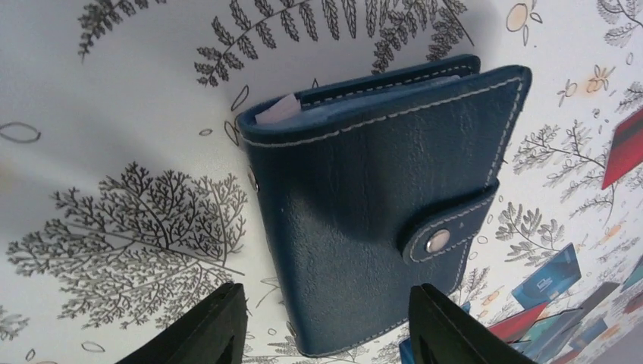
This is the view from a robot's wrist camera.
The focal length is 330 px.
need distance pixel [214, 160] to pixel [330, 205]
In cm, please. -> 3.2 centimetres.
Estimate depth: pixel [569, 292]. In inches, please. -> 11.4 inches.
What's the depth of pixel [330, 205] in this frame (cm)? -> 8.4 centimetres.
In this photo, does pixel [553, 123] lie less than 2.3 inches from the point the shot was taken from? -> No.
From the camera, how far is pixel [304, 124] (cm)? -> 7.0 centimetres.
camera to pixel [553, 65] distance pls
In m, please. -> 0.117 metres.
